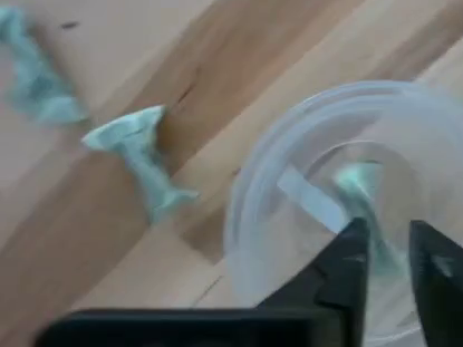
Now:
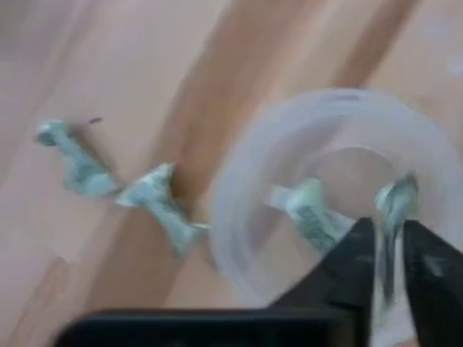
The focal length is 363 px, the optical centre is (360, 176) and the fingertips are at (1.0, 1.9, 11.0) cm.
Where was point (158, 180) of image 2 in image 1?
[145, 125]
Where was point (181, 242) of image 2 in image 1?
[159, 206]
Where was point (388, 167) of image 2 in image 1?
[410, 175]
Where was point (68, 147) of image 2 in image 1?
[25, 49]
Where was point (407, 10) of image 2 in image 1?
out of view
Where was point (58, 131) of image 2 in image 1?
[13, 23]
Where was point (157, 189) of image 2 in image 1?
[142, 135]
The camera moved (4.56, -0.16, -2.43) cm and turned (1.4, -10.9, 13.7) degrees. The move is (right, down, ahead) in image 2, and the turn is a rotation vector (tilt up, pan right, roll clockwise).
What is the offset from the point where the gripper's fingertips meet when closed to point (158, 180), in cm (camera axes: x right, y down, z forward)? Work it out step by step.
Match in image 1: (145, 125)
Lens distortion: small
Corrected for the turn = (145, 125) rotated by (-1.4, 10.9, -13.7) degrees = (225, 178)
Parallax in x = 225 - 158 = 67 px
Pixels from centre = 225 - 360 = -135 px
Depth = (focal length × move right - pixels from centre × move ahead) / parallax = (363 × 4.56 - (-135) × (-2.43)) / 67 = (1655.28 - 328.05) / 67 = 1327.23 / 67 = 19.8 cm
Right of the camera = (x - centre x) × depth / focal length = (158 - 360) × 19.8 / 363 = -11.0 cm
Down from the camera = (y - centre y) × depth / focal length = (180 - 176) × 19.8 / 363 = 0.2 cm
Offset = (right, down, depth) - fingertips = (-11.0, 0.2, 19.8) - (1.0, 1.9, 11.0) = (-12.0, -1.7, 8.8) cm
Between the fingers? no
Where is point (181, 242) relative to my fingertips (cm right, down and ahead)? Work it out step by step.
Match in image 1: (159, 206)
Lens distortion: small
Corrected for the turn = (159, 206) rotated by (-1.4, 10.9, -13.7) degrees = (253, 248)
Parallax in x = 253 - 181 = 72 px
Pixels from centre = 253 - 360 = -107 px
Depth = (focal length × move right - pixels from centre × move ahead) / parallax = (363 × 4.56 - (-107) × (-2.43)) / 72 = (1655.28 - 260.01) / 72 = 1395.27 / 72 = 19.4 cm
Right of the camera = (x - centre x) × depth / focal length = (181 - 360) × 19.4 / 363 = -9.6 cm
Down from the camera = (y - centre y) × depth / focal length = (242 - 176) × 19.4 / 363 = 3.5 cm
Offset = (right, down, depth) - fingertips = (-9.6, 3.5, 19.4) - (1.0, 1.9, 11.0) = (-10.6, 1.6, 8.4) cm
Between the fingers? no
